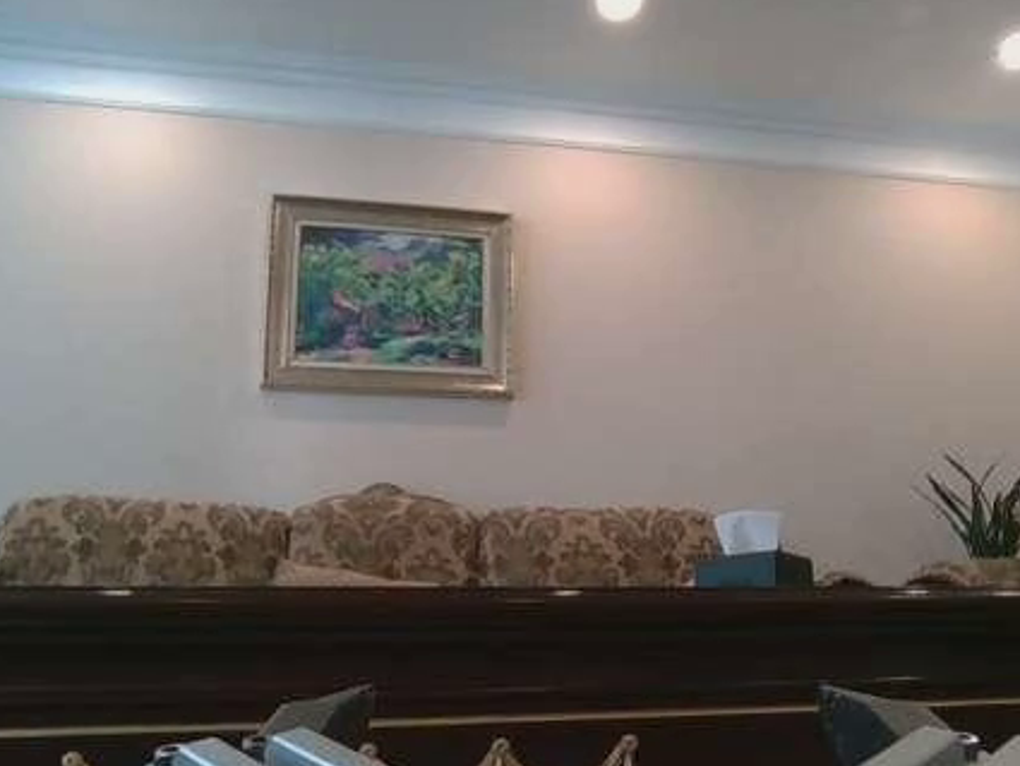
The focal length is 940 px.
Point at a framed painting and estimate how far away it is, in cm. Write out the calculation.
Pixel: (387, 296)
Opposite edges: (269, 292), (511, 302)
Size in pixels = √((511 - 269)² + (302 - 292)²) = 242 px
True size ≈ 78.5 cm
Depth = focal length · true size / size in pixels = 940 · 78.5 / 242 = 304.9 cm
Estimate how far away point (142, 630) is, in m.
0.72
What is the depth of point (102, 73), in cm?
306.1
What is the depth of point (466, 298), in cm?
313.6
